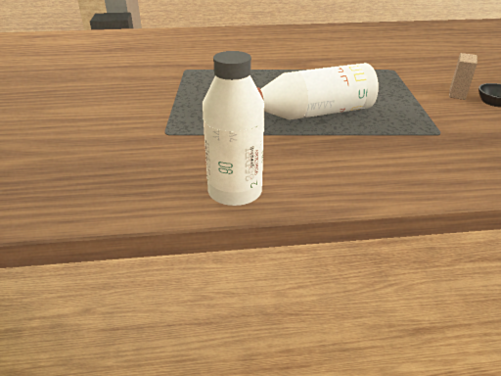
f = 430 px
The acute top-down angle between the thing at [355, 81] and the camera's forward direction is 72°.
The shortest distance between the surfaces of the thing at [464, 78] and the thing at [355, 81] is 0.13 m.
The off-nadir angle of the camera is 54°.
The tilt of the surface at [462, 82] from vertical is 0°.
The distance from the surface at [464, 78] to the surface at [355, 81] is 0.17 m.
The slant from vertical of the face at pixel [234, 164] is 0°.
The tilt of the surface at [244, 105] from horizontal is 63°.
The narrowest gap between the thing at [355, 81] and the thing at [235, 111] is 0.09 m.
